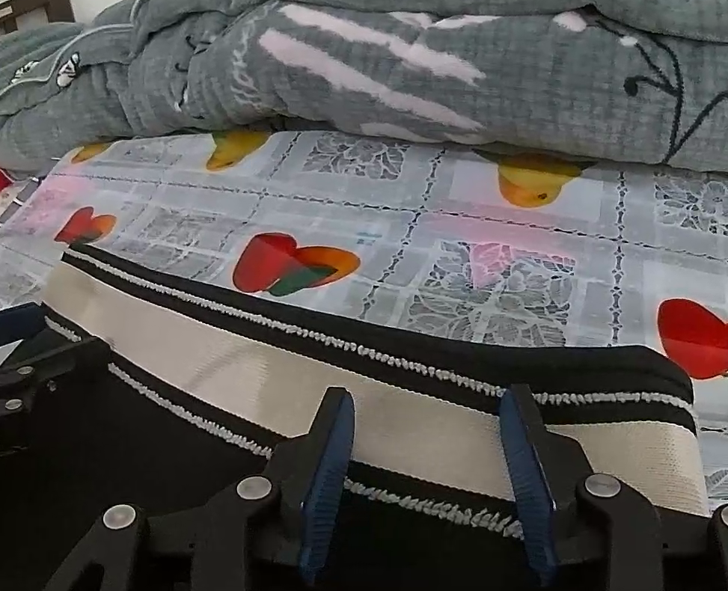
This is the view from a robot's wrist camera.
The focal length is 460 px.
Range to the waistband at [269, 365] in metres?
Approx. 0.151 m

